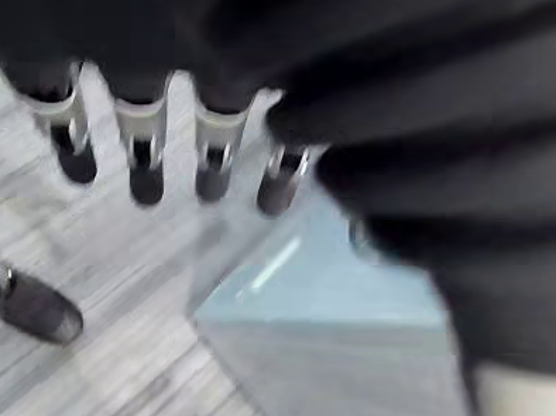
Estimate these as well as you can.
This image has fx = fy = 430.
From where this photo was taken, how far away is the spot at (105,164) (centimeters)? 60.4
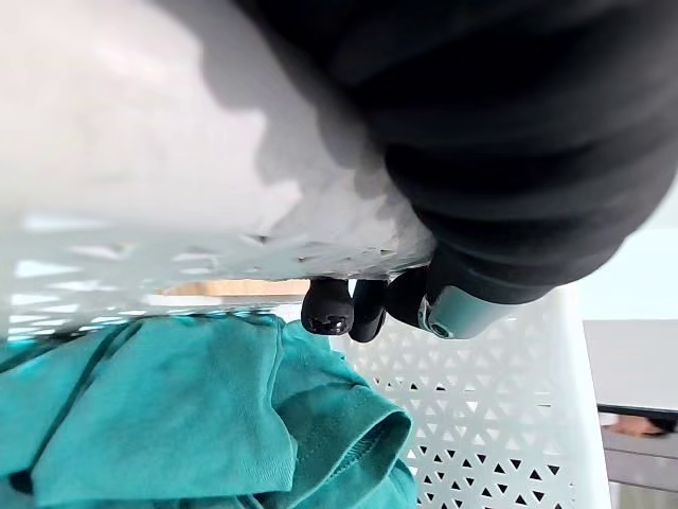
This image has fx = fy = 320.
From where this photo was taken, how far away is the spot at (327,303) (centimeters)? 12.0
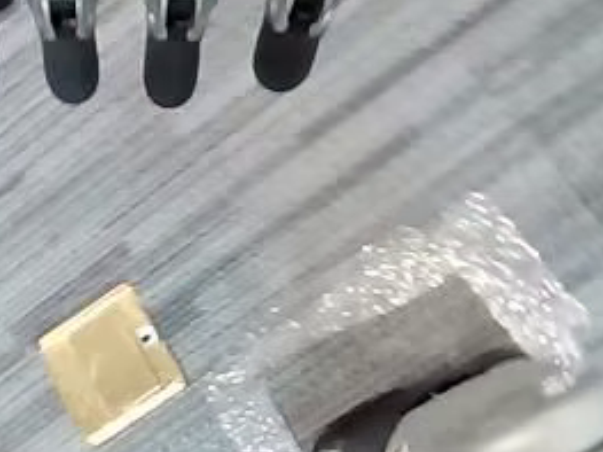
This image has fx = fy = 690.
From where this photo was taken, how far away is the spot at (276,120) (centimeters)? 63.6
